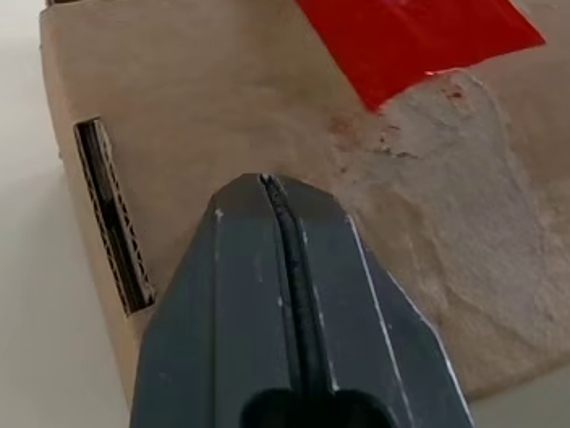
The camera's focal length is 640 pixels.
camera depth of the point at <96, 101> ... 0.108 m
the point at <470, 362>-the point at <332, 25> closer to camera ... The point at <470, 362>
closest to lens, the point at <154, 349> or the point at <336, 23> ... The point at <154, 349>
